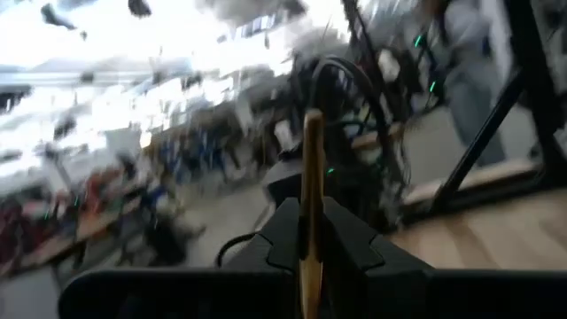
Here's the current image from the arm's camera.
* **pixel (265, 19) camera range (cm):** 392
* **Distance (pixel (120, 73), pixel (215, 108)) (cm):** 139
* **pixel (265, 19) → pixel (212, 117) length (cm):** 158
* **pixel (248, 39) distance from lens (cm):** 399
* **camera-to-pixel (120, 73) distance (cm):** 403
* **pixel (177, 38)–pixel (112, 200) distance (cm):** 239
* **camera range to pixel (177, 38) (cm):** 396
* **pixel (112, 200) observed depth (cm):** 386
